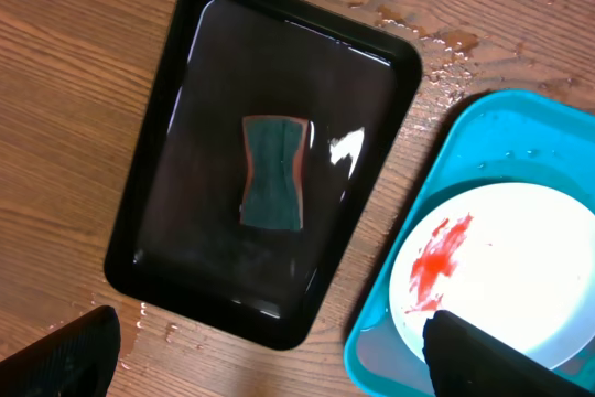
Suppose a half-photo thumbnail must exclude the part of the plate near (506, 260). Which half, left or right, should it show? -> Left
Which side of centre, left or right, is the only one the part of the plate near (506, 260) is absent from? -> Left
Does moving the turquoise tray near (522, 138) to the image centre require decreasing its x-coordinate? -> Yes
